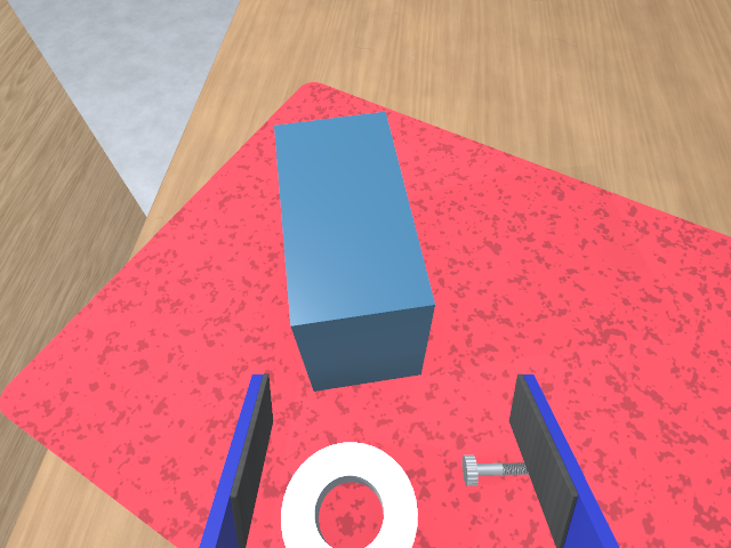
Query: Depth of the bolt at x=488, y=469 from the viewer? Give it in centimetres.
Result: Approximately 24.6 cm
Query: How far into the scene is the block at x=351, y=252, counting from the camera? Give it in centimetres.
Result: Approximately 22.6 cm
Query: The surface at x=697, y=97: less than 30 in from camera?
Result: Yes
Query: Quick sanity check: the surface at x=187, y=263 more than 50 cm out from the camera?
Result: No
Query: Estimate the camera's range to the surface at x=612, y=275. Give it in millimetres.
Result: Approximately 314 mm
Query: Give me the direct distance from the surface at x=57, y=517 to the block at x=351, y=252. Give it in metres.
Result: Approximately 0.199 m
